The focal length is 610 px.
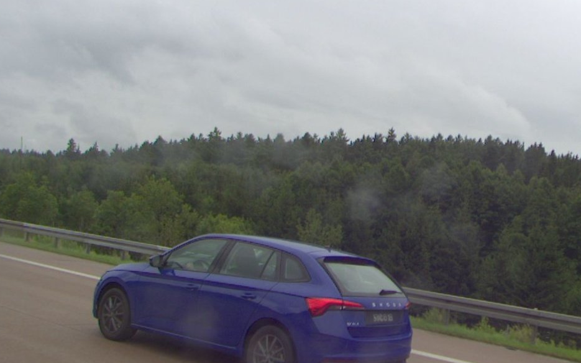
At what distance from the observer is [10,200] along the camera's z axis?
243 ft

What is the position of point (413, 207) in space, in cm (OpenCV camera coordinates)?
(1195, 241, 5876)

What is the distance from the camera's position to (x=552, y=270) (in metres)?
55.7

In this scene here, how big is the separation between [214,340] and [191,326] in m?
0.40

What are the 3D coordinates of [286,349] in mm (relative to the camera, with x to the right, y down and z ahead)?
(-44, 1564, 5961)

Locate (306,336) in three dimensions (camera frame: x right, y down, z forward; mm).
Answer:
(150, 1419, 5812)

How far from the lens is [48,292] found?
11.8m

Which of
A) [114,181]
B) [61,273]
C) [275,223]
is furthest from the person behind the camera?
[114,181]

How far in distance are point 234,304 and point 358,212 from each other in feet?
192

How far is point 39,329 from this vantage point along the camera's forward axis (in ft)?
26.8

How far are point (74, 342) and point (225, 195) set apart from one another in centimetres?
6399

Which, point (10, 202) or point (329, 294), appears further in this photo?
point (10, 202)

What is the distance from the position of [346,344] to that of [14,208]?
77696mm

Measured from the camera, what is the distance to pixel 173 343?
7.13m

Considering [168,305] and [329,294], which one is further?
[168,305]

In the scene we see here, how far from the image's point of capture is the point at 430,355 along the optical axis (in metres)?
4.98

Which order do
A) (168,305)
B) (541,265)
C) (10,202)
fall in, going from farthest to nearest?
(10,202) > (541,265) > (168,305)

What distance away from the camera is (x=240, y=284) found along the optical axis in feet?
21.6

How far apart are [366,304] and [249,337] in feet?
4.75

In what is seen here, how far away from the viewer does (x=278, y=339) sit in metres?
6.05

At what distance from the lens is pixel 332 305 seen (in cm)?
570

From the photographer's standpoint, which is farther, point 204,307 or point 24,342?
point 24,342

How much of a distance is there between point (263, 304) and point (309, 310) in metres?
0.61
